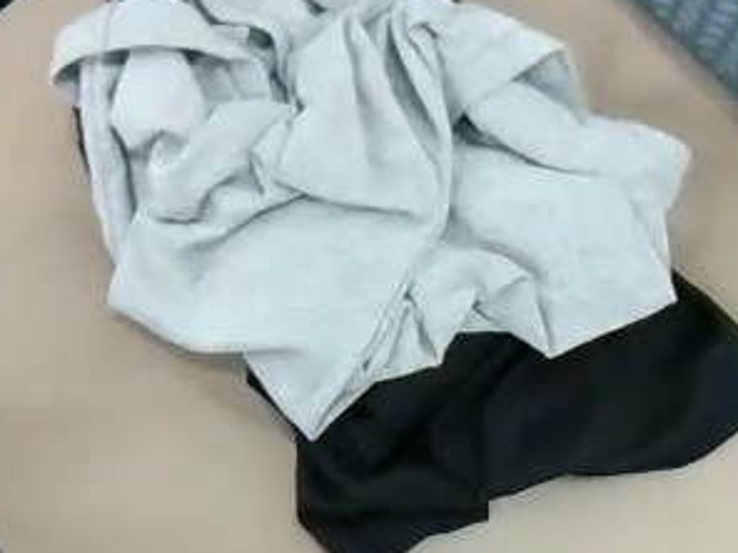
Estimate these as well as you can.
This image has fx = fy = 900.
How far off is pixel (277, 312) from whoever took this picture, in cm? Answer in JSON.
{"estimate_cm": 38.4}

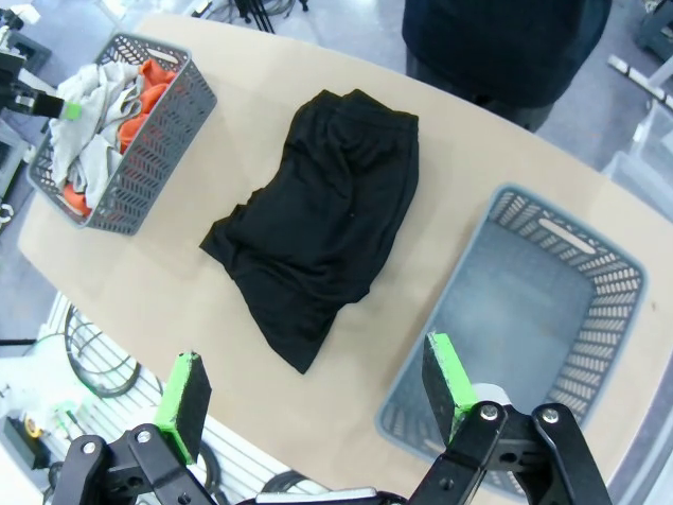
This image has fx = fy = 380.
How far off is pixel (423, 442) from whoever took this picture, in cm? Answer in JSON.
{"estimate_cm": 38.7}

